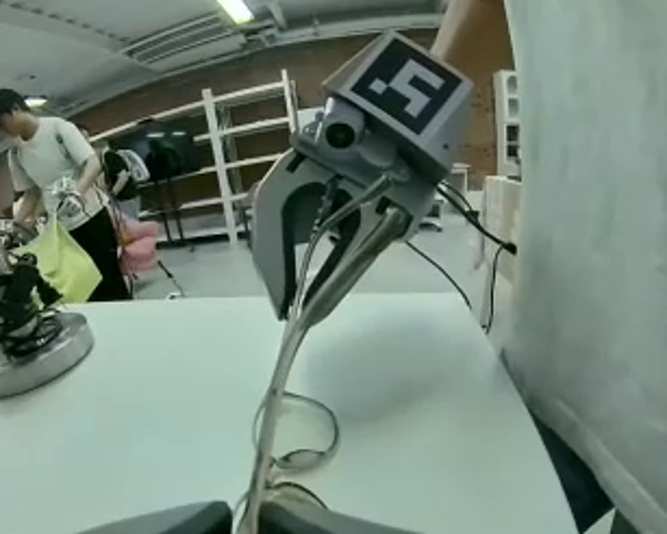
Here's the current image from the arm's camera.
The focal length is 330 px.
If I'm looking through this camera, how far away is the spot at (318, 55)? Roughly is fine. Spell it out.
Four thousand three hundred ten millimetres

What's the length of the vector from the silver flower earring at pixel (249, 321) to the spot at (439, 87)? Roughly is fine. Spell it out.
Silver flower earring not visible

Give me the depth of the lenses at pixel (296, 428). Roughly is fine. Spell it out.
One hundred ninety-five millimetres

